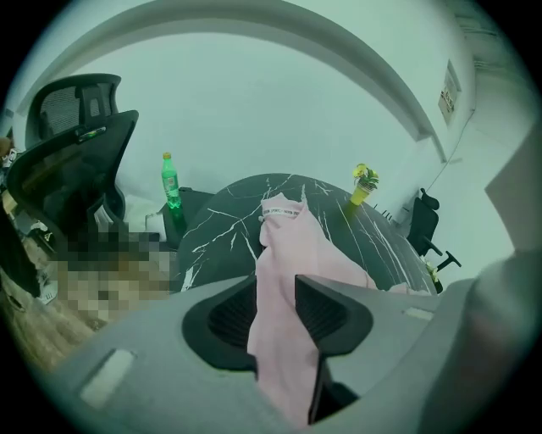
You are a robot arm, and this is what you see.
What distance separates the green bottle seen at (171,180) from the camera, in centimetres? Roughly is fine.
Approximately 41 centimetres.
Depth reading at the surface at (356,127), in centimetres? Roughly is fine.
Approximately 65 centimetres.
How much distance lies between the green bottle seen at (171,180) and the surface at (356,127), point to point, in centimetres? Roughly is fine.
Approximately 105 centimetres.
